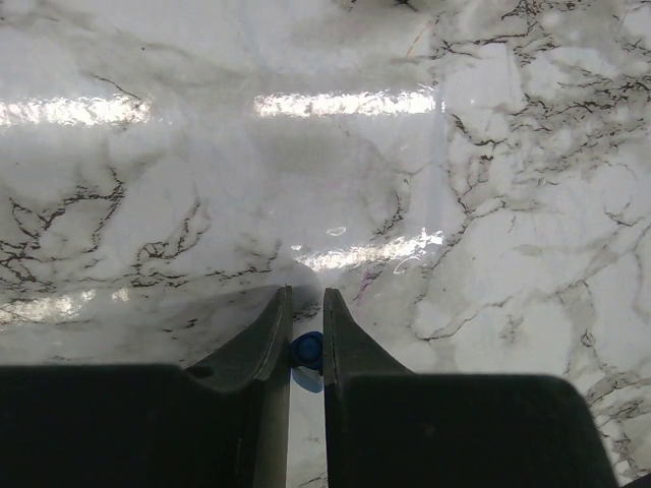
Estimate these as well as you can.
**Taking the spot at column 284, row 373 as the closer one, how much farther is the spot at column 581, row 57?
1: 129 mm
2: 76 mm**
2

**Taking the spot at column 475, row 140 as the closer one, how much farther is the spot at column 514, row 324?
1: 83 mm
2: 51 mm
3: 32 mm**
3

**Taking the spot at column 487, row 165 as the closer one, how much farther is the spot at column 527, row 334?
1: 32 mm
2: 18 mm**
1

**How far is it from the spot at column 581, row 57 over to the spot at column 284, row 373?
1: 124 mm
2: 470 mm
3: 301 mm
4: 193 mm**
4

